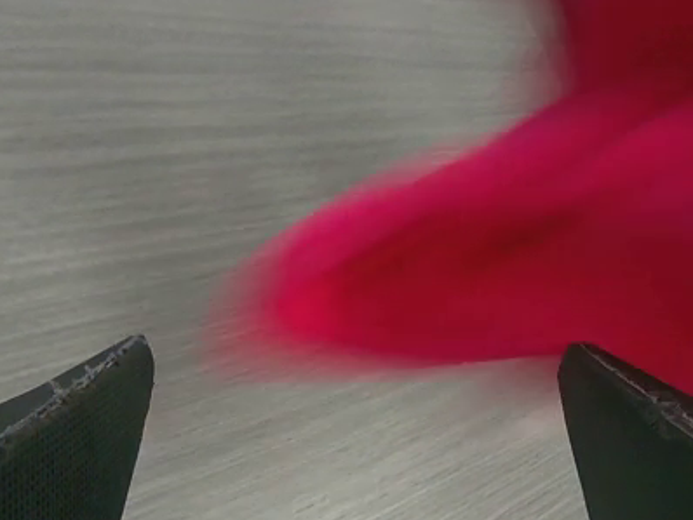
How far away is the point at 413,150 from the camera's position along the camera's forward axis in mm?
439

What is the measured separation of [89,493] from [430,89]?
0.407 m

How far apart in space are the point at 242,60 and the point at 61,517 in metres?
0.331

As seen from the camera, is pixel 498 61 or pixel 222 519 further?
pixel 498 61

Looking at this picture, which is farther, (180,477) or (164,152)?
(164,152)

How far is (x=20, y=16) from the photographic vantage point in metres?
0.335

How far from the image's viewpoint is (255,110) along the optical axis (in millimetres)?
386

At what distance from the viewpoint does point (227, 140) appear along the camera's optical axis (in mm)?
367

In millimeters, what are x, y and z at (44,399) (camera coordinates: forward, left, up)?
(109, 48, -22)

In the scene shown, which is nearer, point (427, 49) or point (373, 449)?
point (373, 449)

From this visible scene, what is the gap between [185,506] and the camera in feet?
0.903

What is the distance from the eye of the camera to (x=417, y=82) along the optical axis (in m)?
0.472

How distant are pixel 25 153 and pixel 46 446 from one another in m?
0.239

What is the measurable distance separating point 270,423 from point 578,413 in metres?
0.195

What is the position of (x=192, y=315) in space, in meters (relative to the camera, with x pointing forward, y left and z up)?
(0.313, 0.070, -0.025)

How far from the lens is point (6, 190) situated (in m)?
0.295

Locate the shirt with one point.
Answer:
[655, 202]

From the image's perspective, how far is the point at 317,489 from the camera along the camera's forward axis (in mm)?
307
